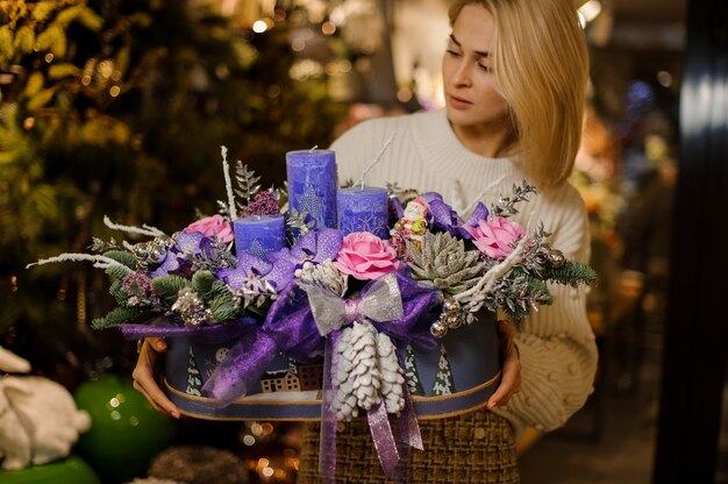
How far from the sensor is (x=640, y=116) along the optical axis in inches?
306

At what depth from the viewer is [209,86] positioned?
2.96 m

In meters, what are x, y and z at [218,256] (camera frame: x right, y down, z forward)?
(-0.22, 0.02, 1.31)

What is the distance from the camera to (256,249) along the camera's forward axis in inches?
52.6

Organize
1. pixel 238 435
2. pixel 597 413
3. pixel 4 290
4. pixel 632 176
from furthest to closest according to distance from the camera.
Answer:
pixel 632 176 > pixel 597 413 > pixel 238 435 > pixel 4 290

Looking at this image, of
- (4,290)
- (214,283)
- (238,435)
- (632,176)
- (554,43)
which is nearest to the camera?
(214,283)

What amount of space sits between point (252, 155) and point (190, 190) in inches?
16.9

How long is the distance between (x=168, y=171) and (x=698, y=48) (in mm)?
1762

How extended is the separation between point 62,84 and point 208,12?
83 cm

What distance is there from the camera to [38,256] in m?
2.09

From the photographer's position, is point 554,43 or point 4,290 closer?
point 554,43

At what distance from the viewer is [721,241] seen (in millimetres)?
2947

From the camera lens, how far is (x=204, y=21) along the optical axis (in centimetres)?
281

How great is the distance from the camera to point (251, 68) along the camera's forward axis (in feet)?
10.7

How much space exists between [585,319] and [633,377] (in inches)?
123

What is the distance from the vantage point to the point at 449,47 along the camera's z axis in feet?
5.69

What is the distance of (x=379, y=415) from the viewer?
129 centimetres

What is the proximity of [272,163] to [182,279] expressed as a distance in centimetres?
185

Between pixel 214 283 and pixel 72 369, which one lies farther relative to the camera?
pixel 72 369

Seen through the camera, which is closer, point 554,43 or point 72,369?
point 554,43

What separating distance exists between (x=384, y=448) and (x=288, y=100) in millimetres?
2192

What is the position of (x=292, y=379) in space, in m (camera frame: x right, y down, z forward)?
(-0.11, 0.21, 1.33)

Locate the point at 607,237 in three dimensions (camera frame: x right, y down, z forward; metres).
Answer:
(1.18, -0.02, 4.29)
